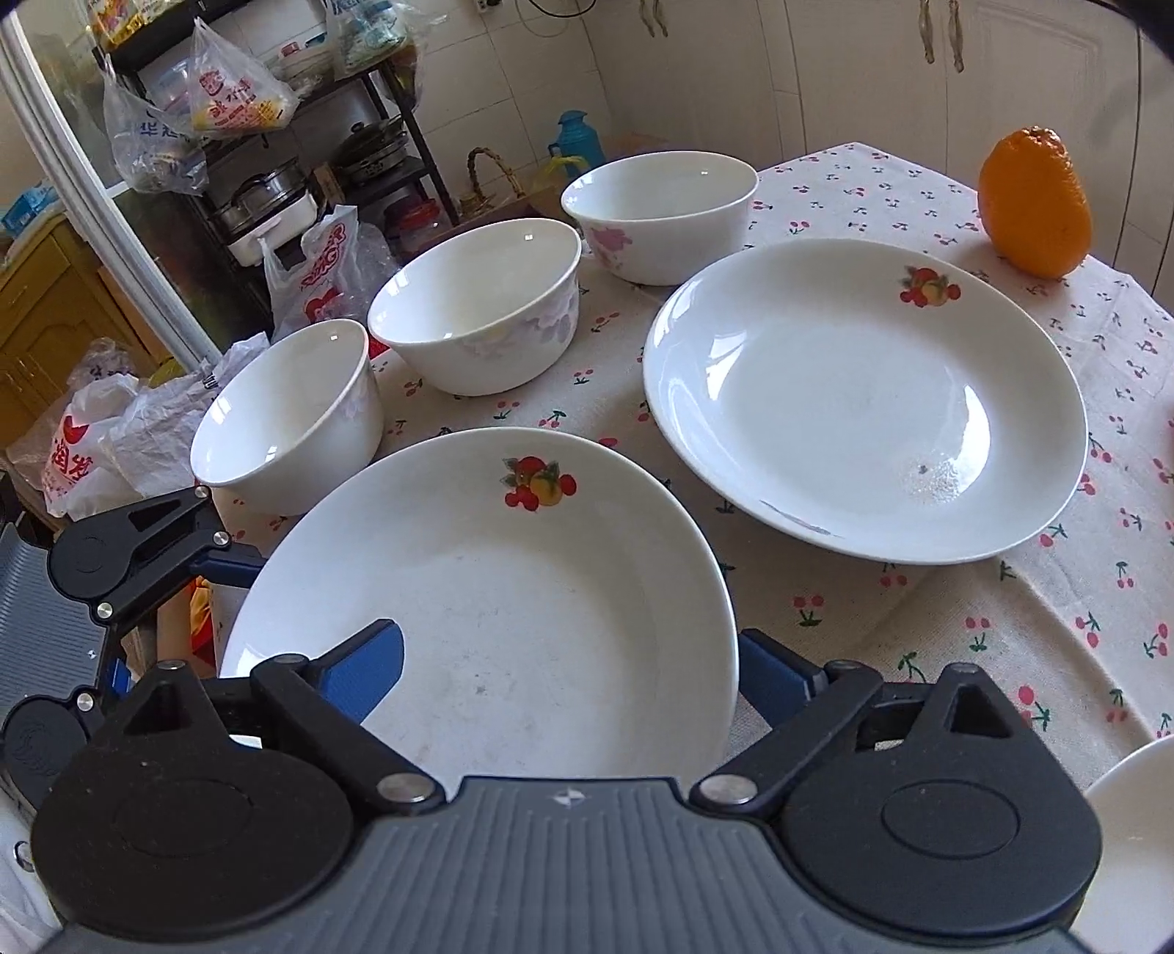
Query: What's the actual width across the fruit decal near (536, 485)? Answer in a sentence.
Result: The estimated width of the fruit decal near (536, 485) is 1.6 cm.
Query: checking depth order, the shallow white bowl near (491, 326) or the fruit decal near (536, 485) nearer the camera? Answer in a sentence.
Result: Of the shallow white bowl near (491, 326) and the fruit decal near (536, 485), the one in front from the camera's view is the fruit decal.
